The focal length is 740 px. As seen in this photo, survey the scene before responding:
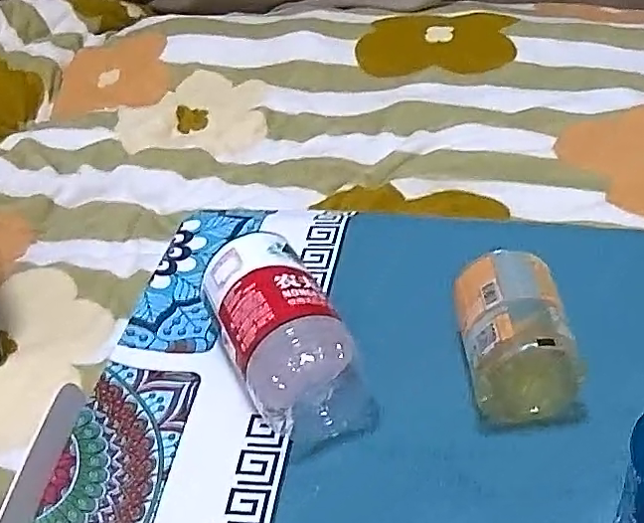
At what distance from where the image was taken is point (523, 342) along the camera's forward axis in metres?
0.35

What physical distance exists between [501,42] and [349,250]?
779 mm

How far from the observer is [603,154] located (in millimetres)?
923

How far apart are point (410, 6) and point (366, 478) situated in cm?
113.6

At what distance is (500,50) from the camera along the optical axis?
1147mm

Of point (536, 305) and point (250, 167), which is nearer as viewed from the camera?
point (536, 305)

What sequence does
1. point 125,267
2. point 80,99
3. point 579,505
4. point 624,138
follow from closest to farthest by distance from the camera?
point 579,505, point 125,267, point 624,138, point 80,99

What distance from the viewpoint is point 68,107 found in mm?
1256

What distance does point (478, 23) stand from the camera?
1.22 meters

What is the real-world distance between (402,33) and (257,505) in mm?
1021

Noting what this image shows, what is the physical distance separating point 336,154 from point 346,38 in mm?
343

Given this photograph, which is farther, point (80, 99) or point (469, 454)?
point (80, 99)

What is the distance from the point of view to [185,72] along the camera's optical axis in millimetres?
1251

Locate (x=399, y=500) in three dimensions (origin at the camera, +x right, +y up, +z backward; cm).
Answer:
(3.7, -12.0, -35.9)

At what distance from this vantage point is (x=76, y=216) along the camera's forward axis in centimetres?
98.0

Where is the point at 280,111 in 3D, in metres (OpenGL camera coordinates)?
(-0.068, 0.228, -1.123)

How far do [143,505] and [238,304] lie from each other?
0.12 meters

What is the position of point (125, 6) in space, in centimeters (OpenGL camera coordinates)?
(-46.4, 58.0, -158.5)

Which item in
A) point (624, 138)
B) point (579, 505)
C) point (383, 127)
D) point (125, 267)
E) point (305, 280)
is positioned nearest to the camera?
point (579, 505)

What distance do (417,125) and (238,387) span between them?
66.6 centimetres

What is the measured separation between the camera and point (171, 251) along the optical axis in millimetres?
551

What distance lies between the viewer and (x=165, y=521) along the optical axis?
0.37m

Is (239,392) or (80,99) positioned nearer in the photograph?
(239,392)
